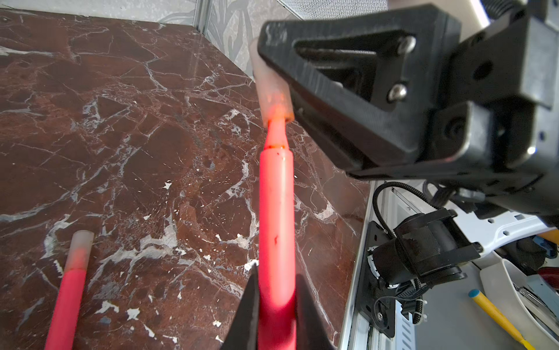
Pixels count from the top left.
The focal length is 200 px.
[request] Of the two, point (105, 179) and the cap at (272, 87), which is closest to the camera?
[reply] the cap at (272, 87)
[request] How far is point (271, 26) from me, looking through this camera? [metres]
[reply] roughly 0.084m
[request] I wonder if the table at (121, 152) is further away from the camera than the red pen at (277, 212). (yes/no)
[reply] yes
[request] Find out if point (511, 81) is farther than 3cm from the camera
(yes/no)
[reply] yes
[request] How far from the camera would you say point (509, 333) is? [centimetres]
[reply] roughly 42.9cm
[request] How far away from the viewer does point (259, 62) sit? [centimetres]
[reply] roughly 9.0cm
